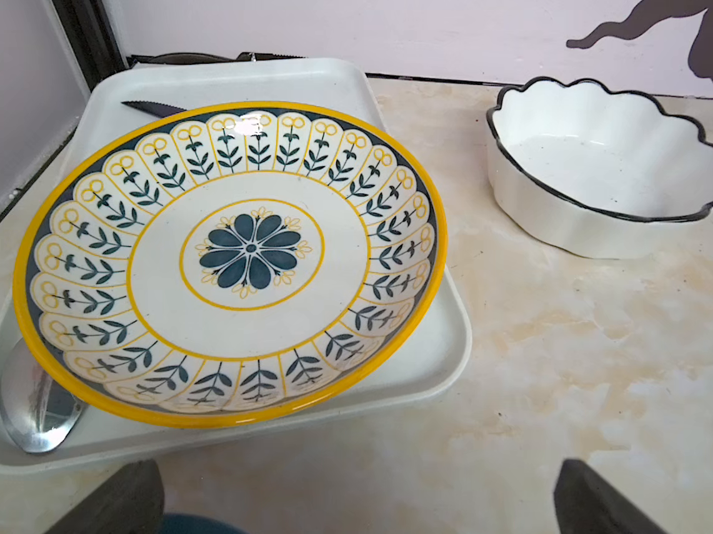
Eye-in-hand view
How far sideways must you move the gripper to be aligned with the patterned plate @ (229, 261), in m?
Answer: From here, 0.062 metres to the left.
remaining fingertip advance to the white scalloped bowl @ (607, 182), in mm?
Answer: About 214 millimetres along the axis.
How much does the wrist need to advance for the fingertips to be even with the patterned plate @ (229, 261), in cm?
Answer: Roughly 13.7 centimetres.
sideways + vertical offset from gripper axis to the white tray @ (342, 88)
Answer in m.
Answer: Move 0.003 metres to the left and 0.043 metres up.
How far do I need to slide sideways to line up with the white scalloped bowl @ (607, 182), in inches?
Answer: Close to 7.0 inches to the right.
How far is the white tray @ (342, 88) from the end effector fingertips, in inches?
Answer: I estimate 13.0 inches.
